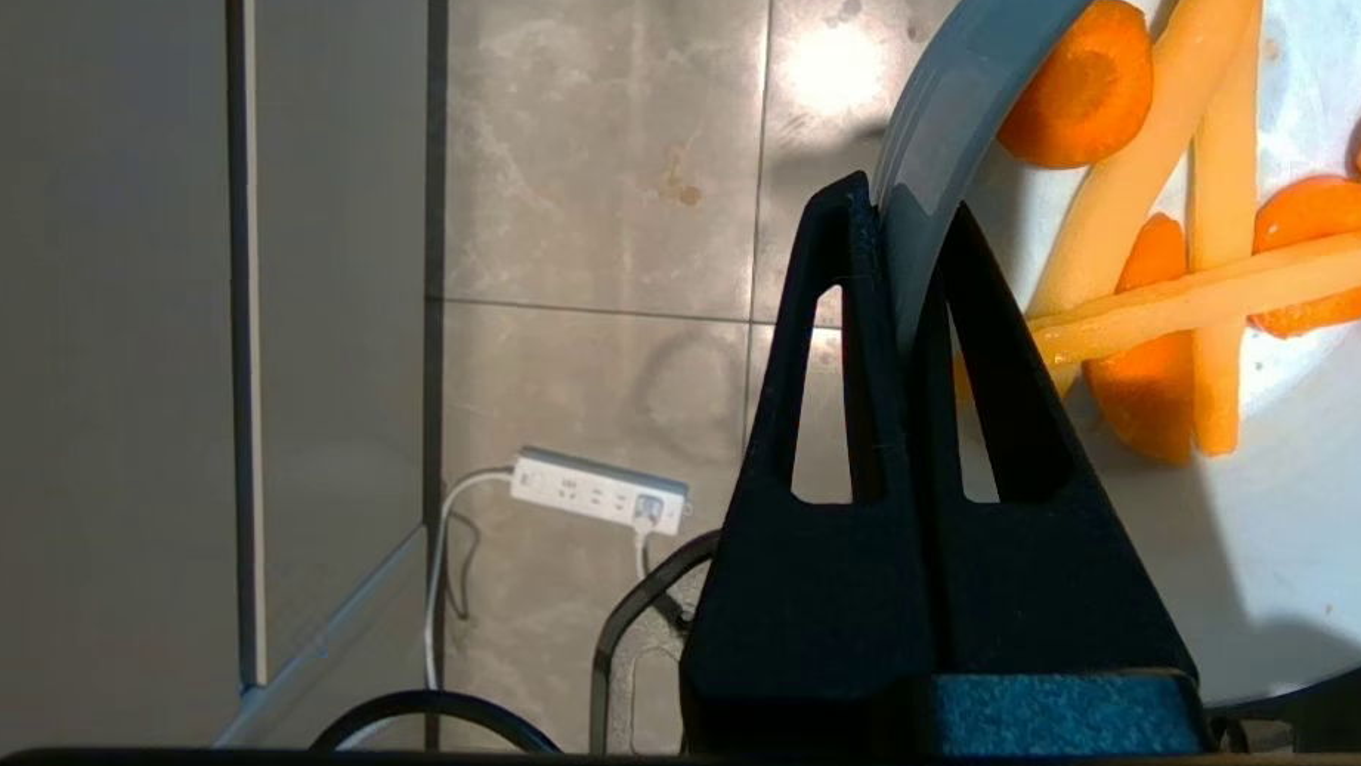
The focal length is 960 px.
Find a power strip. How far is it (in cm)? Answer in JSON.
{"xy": [560, 482], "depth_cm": 115.7}
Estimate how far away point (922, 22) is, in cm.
109.4
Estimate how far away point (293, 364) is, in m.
0.785
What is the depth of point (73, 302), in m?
0.549
